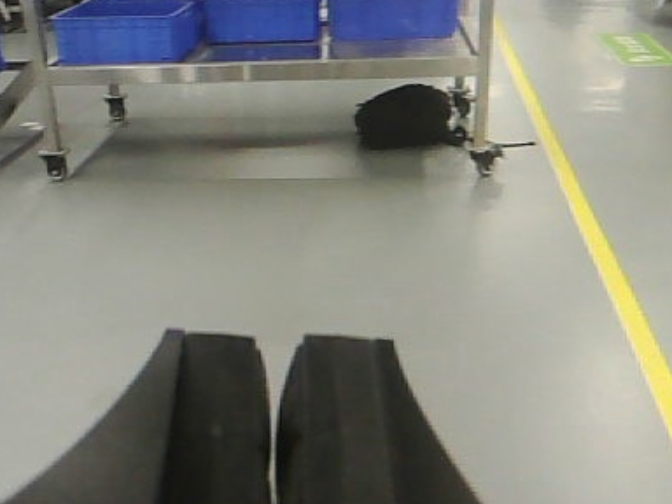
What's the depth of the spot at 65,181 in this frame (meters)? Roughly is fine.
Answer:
Roughly 2.76 m from the viewpoint.
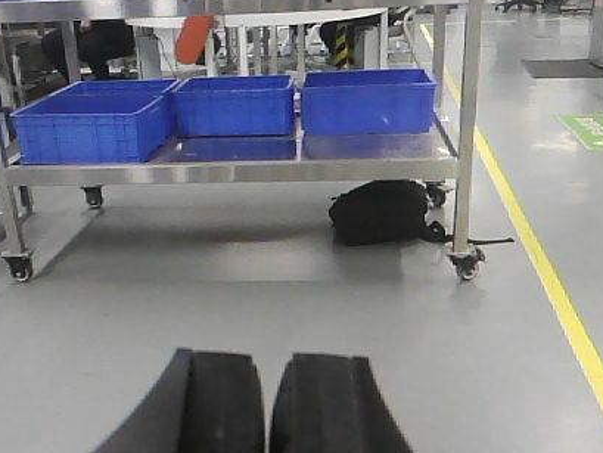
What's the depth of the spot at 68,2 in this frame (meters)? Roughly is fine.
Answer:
Roughly 1.97 m from the viewpoint.
